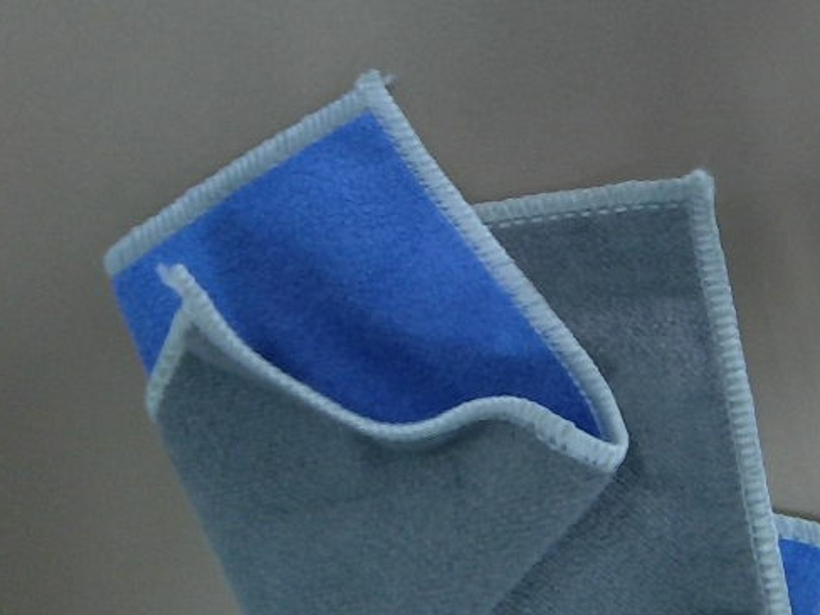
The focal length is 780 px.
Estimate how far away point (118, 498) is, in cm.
21.5
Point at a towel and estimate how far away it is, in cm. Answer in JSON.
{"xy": [404, 377], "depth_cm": 19.3}
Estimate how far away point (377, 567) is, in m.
0.188
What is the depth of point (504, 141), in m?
0.199
